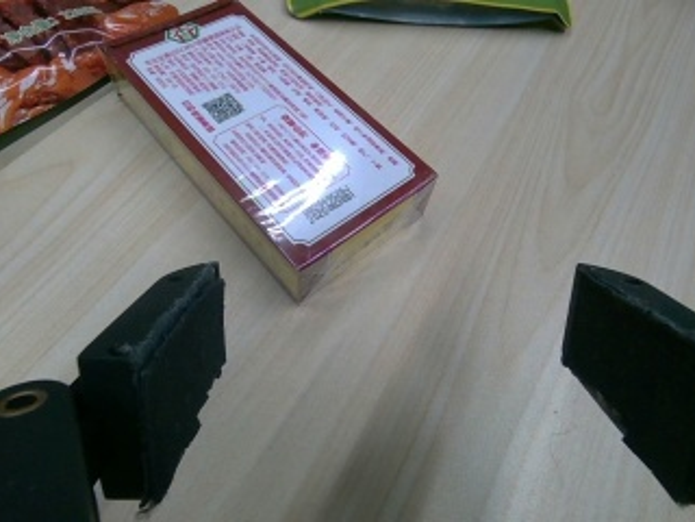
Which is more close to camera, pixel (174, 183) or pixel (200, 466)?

pixel (200, 466)

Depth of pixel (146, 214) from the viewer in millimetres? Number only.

165

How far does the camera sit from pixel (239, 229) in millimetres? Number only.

157

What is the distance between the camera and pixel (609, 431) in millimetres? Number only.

140

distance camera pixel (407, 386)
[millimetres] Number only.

142

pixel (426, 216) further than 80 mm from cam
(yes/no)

Yes

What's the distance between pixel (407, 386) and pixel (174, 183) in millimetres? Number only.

109

